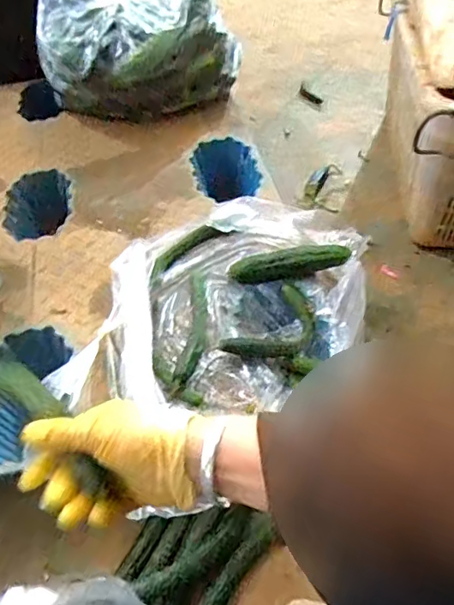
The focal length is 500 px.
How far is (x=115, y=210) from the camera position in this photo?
0.987 metres

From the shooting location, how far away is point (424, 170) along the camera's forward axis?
3.327ft

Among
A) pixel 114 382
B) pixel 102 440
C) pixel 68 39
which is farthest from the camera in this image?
pixel 68 39

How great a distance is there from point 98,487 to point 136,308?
41.8 centimetres

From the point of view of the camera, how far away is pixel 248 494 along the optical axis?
0.339m

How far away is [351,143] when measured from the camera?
1.329 m

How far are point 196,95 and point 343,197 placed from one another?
16.55 inches

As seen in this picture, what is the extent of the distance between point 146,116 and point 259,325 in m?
0.617

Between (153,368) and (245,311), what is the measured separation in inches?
7.57

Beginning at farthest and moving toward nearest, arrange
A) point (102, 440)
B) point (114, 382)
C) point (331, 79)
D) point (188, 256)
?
point (331, 79), point (188, 256), point (114, 382), point (102, 440)

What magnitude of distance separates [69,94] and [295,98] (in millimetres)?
656

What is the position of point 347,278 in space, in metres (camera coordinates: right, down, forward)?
(0.188, -0.037, 0.786)

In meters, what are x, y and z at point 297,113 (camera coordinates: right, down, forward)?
(0.201, -0.537, 1.408)

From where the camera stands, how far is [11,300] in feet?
2.854

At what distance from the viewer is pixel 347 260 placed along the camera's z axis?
0.846 m

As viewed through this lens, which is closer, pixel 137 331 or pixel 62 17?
pixel 137 331

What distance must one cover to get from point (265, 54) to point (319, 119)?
0.336m

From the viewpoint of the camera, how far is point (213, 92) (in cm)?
116.6

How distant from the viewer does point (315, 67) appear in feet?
5.109

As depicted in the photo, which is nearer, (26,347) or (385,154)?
(26,347)

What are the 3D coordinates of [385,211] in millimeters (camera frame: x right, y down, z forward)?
(356, -206, 1128)

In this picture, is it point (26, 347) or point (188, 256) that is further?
point (188, 256)

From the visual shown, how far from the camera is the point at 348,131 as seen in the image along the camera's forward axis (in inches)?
53.26
